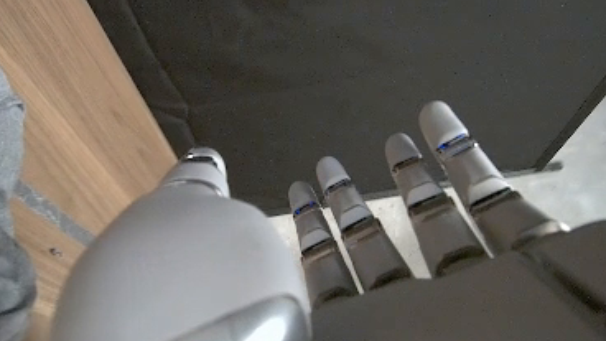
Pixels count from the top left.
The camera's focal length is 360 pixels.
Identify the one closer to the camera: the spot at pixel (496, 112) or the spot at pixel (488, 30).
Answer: spot at pixel (488, 30)
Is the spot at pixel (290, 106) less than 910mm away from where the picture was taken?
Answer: yes
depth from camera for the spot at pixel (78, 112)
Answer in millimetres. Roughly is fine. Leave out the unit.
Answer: 406
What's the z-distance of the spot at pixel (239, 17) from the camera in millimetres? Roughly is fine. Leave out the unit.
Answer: 480
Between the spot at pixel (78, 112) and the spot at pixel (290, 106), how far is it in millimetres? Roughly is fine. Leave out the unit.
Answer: 317
